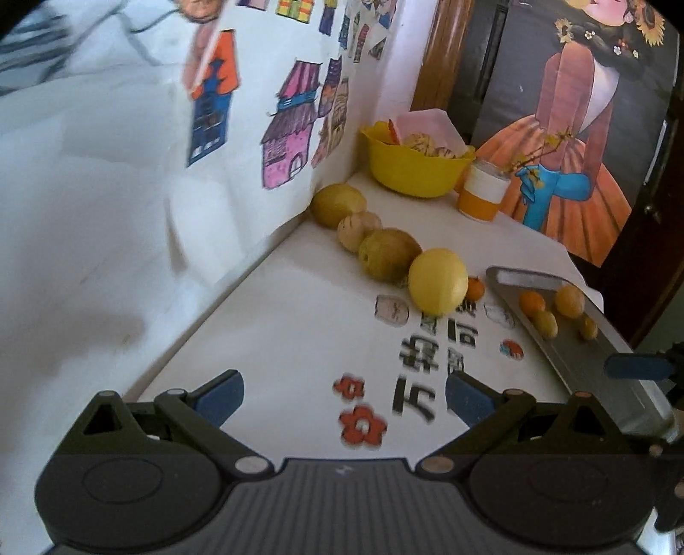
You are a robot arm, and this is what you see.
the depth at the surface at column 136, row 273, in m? ~0.142 m
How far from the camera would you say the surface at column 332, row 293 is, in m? ~0.284 m
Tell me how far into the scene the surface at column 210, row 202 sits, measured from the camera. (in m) ~0.179 m
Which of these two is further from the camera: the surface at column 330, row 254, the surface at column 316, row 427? the surface at column 330, row 254
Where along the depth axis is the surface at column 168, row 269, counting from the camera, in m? ~0.168 m
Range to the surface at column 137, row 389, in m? ~0.163 m
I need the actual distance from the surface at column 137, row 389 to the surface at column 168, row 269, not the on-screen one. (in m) ~0.079 m
